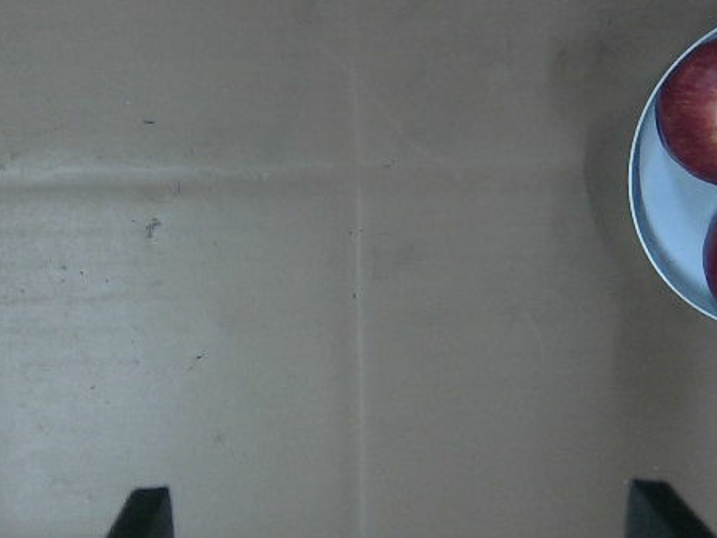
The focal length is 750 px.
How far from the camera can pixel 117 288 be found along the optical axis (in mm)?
441

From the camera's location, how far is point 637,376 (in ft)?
1.51

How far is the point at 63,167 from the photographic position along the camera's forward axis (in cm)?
42.9

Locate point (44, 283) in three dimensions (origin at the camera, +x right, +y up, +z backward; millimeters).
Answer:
(-187, -9, -439)

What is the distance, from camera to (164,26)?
41.9cm

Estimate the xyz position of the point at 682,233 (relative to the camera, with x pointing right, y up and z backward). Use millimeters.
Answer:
(190, 21, -441)

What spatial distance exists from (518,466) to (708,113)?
233 millimetres

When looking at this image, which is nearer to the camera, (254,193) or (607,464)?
(254,193)

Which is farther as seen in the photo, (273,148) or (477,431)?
(477,431)

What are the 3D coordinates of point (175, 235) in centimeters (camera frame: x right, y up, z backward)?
(-10.8, 2.0, -43.7)

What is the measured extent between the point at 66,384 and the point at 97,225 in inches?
3.89

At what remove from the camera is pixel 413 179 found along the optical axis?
17.19 inches

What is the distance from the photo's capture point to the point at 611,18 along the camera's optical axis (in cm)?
42.5

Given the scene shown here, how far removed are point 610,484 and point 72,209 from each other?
1.201 ft

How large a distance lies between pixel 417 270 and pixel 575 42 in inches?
6.29

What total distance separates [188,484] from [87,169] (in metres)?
0.20

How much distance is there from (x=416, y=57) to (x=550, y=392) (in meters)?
0.22

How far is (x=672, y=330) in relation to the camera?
1.495 feet

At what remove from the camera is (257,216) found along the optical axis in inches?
17.22

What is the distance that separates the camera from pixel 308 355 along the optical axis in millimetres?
451
